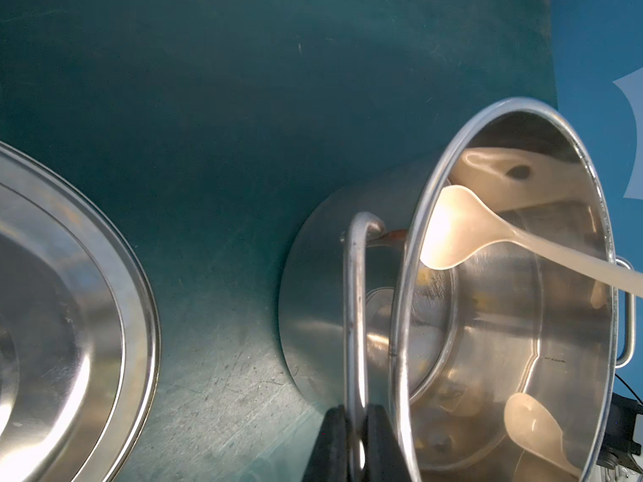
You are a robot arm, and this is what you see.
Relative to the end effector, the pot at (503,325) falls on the right.
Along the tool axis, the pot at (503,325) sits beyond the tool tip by 18.1cm.
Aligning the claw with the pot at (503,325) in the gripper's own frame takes 16.1cm to the right and 13.6cm down.
